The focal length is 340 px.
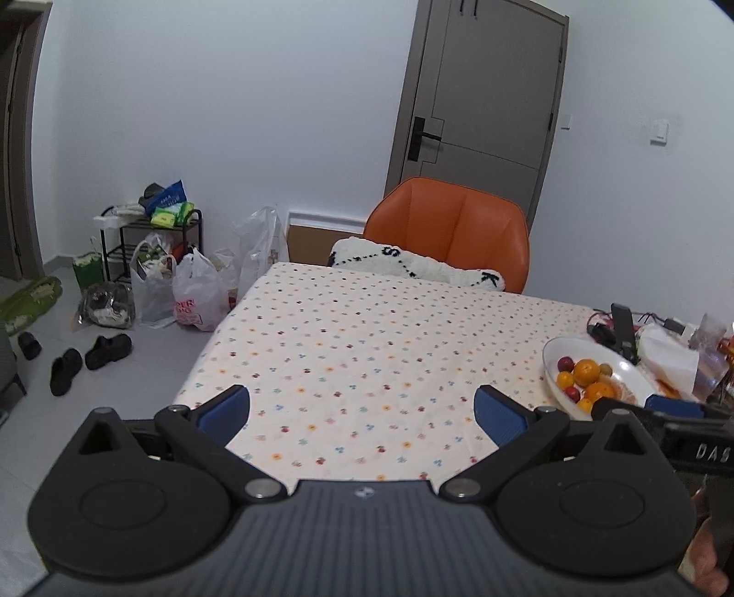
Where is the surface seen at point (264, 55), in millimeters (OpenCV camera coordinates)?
(-510, -1280, 1339)

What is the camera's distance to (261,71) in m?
1.382

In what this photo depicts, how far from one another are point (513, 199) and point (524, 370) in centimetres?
159.6

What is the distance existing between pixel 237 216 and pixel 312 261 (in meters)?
0.502

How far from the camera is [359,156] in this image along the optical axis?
1626 mm

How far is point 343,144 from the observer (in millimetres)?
1595

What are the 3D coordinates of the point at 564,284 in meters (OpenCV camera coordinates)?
(0.962, -0.112, 1.436)

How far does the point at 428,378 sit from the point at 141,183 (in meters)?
2.024

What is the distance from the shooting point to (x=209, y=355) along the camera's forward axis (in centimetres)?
35.7

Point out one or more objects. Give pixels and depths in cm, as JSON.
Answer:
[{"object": "flowered tablecloth", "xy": [367, 348], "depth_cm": 42.1}, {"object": "small rack", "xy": [145, 225], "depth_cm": 155.4}]

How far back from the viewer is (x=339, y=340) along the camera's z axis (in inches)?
16.83

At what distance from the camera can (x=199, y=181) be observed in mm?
1640

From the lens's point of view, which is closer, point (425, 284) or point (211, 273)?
point (425, 284)

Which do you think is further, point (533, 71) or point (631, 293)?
point (533, 71)

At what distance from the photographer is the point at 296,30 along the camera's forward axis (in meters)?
1.280

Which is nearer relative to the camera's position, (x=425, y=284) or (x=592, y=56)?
(x=425, y=284)

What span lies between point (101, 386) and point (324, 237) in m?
1.300

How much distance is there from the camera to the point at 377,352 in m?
0.419
